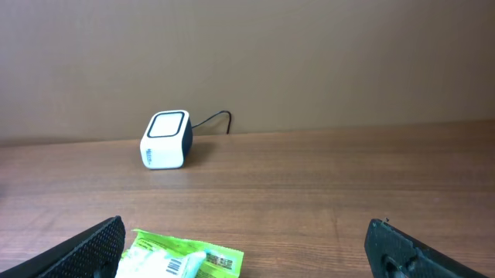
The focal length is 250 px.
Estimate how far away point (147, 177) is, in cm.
49.5
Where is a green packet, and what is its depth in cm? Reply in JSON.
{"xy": [220, 266], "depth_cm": 26.5}
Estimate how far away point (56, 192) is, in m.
0.481
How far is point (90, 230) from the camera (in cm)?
7.8
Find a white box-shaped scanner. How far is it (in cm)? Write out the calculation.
Position in the image: (167, 137)
Edges: (141, 139), (192, 139)
Size in pixels = 192 − 141 = 51 px
Physical size ≈ 10.4 cm
Distance from the camera = focal length × physical size ÷ size in pixels = 250 × 10.4 ÷ 51 = 51.0 cm
